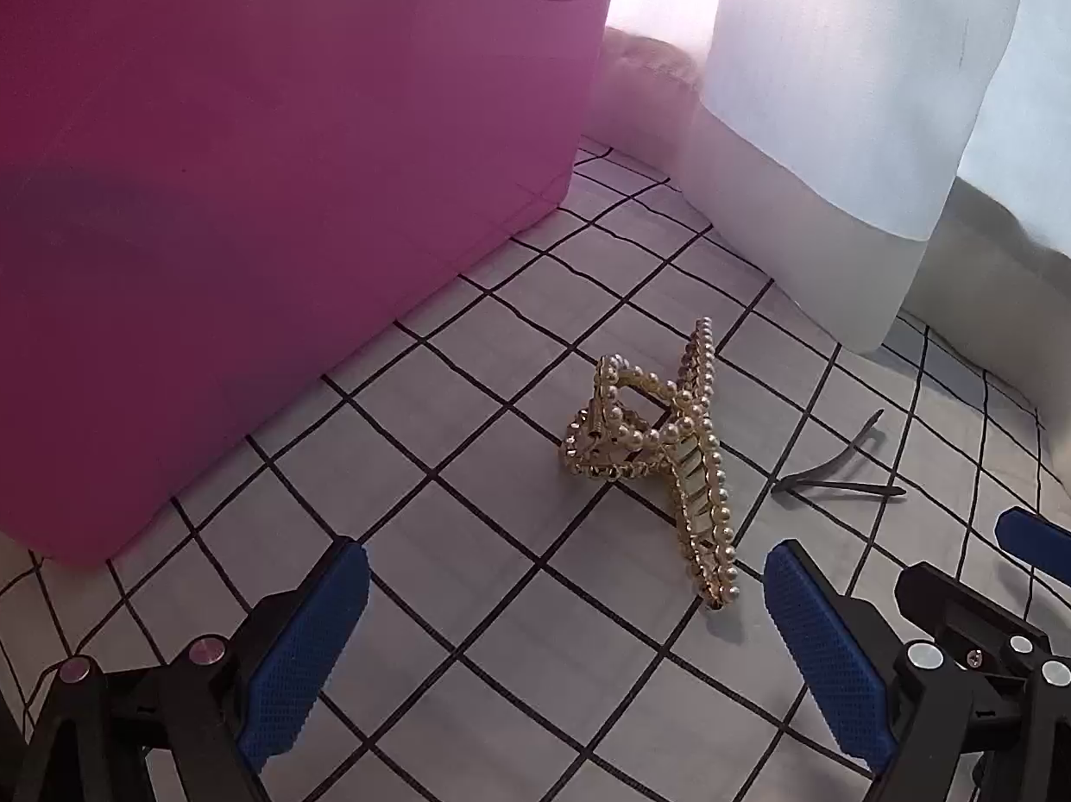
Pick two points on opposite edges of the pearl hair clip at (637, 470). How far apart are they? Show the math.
True size ~ 4.2 cm
Opposite edges: (589, 476), (721, 462)
Size in pixels = sqrt((721 - 589)**2 + (476 - 462)**2) = 133 px
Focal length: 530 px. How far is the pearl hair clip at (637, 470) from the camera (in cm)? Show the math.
Depth = focal length * true size / size in pixels = 530 * 4.2 / 133 = 16.7 cm
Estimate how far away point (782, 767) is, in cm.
12.2
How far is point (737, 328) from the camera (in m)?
0.231
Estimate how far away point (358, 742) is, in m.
0.117
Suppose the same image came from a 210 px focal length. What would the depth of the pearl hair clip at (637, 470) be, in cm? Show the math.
Depth = focal length * true size / size in pixels = 210 * 4.2 / 133 = 6.6 cm
